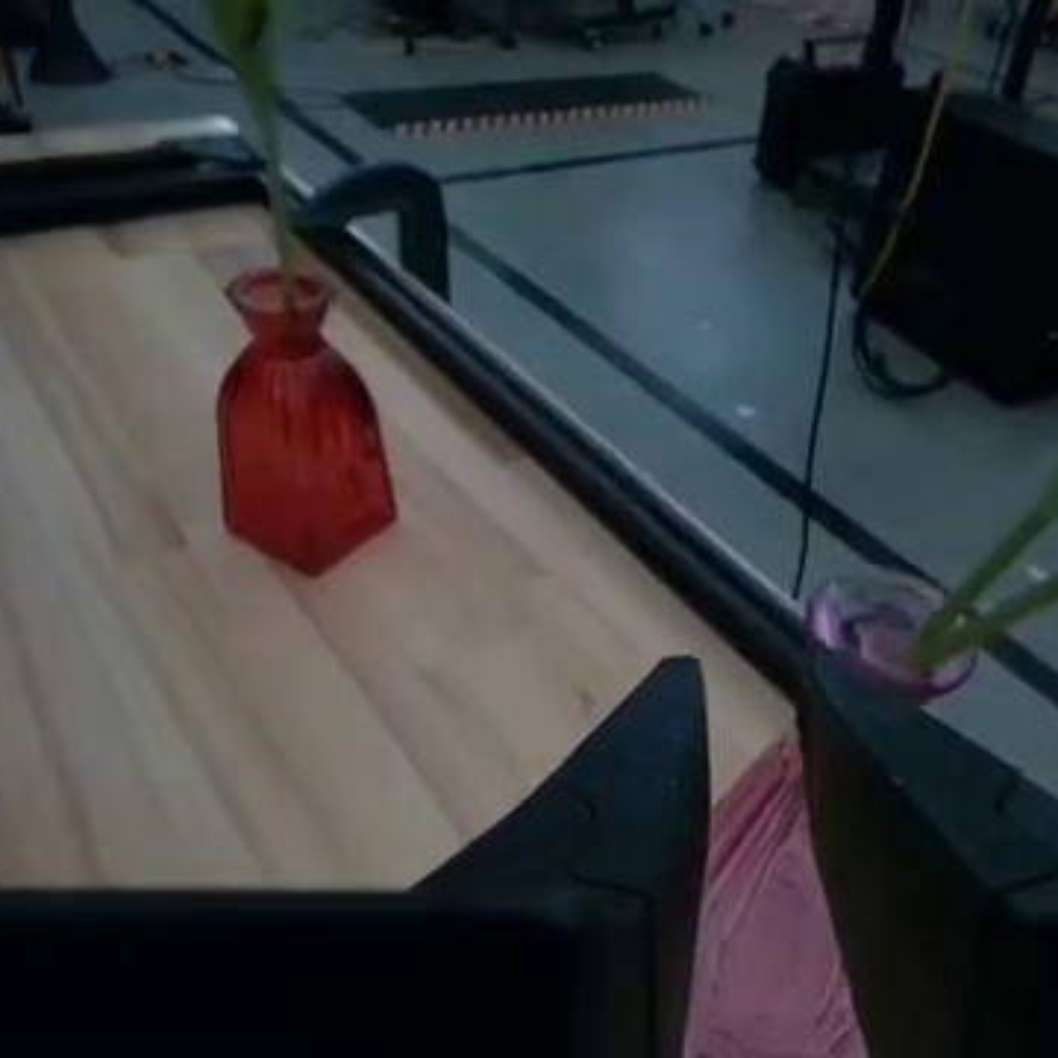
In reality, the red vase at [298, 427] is 5.7cm wide.
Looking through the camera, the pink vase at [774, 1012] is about 26.6cm away.
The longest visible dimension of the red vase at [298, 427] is 10.9cm.
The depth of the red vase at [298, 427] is 35.5cm.
